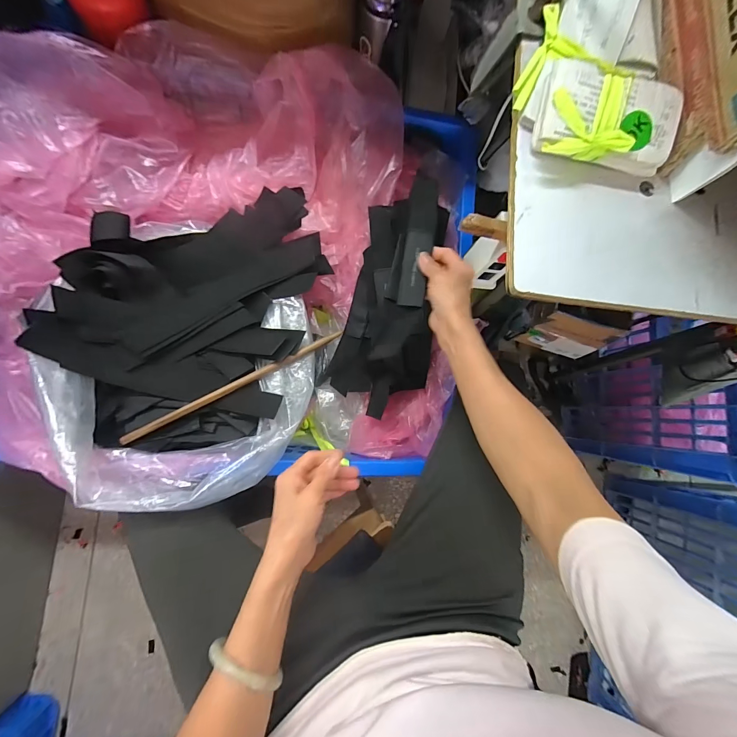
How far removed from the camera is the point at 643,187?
31.7cm

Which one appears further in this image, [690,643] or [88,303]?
[88,303]

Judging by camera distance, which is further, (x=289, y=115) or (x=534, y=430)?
(x=289, y=115)

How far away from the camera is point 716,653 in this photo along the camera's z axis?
170 mm

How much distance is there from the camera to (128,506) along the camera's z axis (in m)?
0.401

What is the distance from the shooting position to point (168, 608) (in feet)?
1.362

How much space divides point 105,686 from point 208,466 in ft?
2.546

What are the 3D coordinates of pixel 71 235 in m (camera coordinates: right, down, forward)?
(-0.483, -0.217, 0.557)

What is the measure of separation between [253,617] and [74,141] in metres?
0.673

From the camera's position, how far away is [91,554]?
2.707 ft

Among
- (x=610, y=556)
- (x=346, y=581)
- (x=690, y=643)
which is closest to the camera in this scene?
(x=690, y=643)

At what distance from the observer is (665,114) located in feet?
0.939

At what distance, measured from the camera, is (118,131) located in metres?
0.538

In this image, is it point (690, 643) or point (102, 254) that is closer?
point (690, 643)

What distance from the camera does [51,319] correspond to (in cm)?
43.9

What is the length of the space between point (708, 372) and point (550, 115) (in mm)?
536

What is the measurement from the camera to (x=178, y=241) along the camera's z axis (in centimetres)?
52.7

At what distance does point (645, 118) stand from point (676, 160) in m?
0.053

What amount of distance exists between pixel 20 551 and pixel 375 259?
93.4cm

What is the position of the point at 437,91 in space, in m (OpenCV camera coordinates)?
(0.137, -0.546, 0.675)

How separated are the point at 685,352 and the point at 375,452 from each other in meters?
0.567

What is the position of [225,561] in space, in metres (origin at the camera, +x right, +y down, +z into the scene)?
(-0.182, 0.245, 0.436)

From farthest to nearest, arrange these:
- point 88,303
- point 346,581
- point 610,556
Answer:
point 88,303 → point 346,581 → point 610,556
